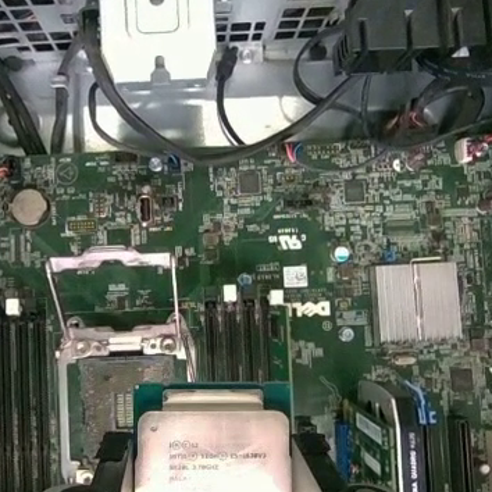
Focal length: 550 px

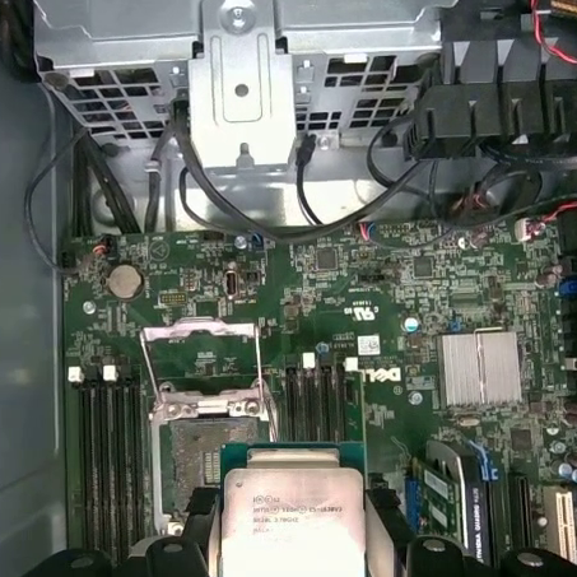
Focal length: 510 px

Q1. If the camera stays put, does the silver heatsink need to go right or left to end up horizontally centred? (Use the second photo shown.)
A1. left

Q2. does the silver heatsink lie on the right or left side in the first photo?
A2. right

